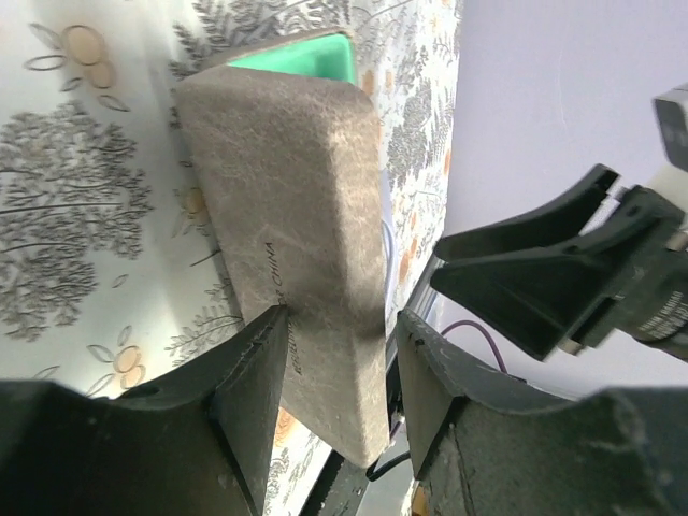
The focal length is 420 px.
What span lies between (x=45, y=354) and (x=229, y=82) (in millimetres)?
91

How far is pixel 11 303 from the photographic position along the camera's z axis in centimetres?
10.4

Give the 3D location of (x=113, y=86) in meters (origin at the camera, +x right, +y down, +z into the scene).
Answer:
(-0.067, -0.050, 0.119)

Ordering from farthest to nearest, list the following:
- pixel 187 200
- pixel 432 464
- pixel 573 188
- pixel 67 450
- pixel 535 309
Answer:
pixel 573 188 > pixel 535 309 > pixel 187 200 > pixel 432 464 > pixel 67 450

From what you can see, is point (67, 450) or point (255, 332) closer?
point (67, 450)

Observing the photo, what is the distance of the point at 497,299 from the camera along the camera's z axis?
0.241 metres

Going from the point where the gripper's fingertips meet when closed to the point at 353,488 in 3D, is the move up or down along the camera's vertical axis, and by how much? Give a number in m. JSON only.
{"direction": "down", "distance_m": 0.221}

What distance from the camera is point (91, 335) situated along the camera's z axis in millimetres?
127

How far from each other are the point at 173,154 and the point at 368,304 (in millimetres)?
84

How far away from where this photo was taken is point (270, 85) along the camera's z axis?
0.364ft

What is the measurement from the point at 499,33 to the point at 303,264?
0.563 metres

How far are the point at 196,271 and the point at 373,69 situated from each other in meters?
0.206

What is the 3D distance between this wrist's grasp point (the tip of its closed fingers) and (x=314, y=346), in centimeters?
1.6

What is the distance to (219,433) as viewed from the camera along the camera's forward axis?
72 millimetres

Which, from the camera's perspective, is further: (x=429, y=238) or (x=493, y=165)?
(x=493, y=165)

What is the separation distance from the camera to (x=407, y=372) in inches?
4.85

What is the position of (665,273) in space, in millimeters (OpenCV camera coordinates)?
(162, 6, 209)

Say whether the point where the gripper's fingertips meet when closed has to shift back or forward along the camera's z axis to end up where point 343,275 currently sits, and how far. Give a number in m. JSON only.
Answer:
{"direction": "back", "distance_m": 0.027}

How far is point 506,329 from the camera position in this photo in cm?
24.4

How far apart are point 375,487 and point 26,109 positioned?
56.0 cm

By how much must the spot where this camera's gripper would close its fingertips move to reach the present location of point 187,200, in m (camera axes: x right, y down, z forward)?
(-0.056, -0.042, 0.005)

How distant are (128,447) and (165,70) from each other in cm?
12.4

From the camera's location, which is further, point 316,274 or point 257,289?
point 257,289

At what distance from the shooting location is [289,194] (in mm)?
118

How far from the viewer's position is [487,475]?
0.060 metres

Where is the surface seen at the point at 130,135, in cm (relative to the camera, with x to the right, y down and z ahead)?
(-6.6, -3.9, 12.7)

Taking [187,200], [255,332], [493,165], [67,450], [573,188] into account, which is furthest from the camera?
[493,165]
